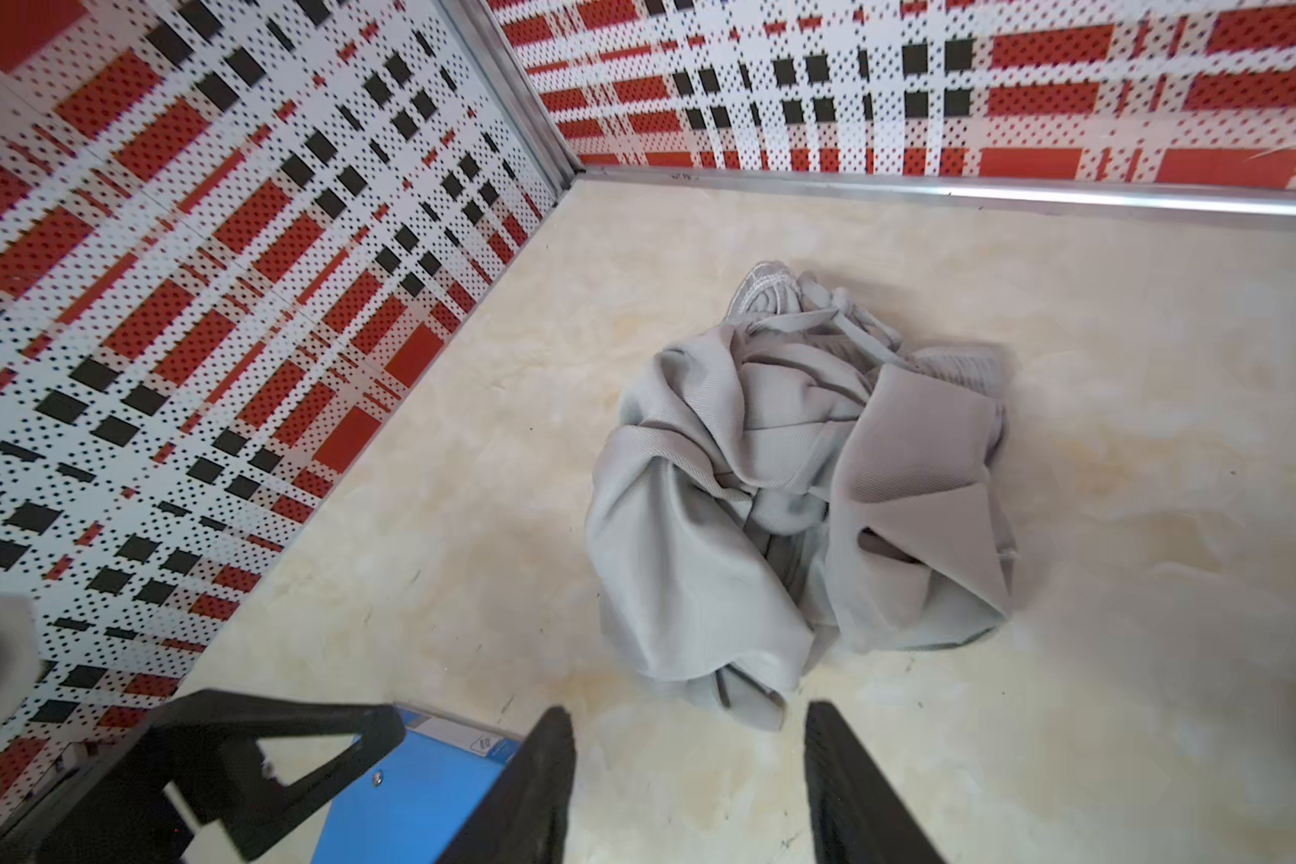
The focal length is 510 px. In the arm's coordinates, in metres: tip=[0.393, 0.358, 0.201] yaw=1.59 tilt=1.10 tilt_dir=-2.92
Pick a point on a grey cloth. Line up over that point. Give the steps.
Grey cloth: pixel (784, 507)
Where the gripper would land: (832, 785)
Error right in the image ≈ 0.002 m
Error up in the image ≈ 0.108 m
Image right, in the arm's axes = (cos(yaw), sin(yaw)) = (cos(1.59), sin(1.59)) = (-0.019, 1.000)
Image up, in the arm's axes = (-sin(yaw), cos(yaw)) = (-1.000, -0.019)
Move = error right · image right + error up · image up = 0.002 · (-0.019, 1.000) + 0.108 · (-1.000, -0.019) = (-0.108, 0.000) m
New position = tip + move = (0.393, 0.358) + (-0.108, 0.000) = (0.285, 0.358) m
Length of the move = √((-0.108)² + 0.000²) = 0.108 m
Lined up to begin with (within 0.02 m)? 0.108 ≥ 0.02, so no
